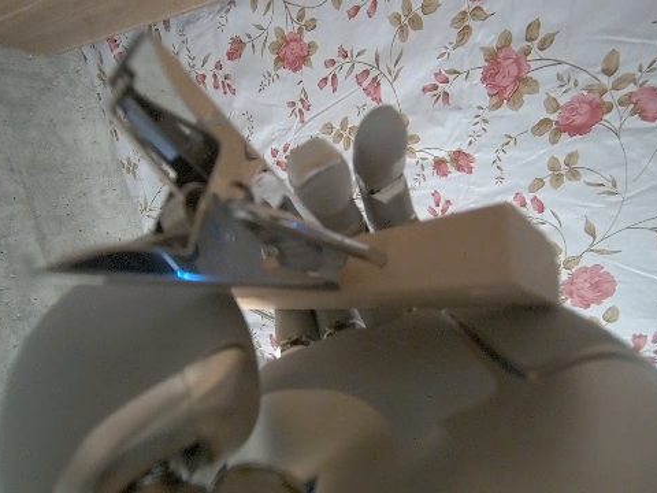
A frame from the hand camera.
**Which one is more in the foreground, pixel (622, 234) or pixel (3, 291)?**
Pixel (622, 234).

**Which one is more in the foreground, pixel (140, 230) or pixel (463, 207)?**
Pixel (463, 207).

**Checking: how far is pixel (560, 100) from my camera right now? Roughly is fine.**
442 millimetres.

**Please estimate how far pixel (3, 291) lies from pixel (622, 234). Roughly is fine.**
1157 millimetres.

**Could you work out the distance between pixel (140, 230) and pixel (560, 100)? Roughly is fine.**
1061 millimetres.

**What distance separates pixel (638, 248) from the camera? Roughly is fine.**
457 millimetres.

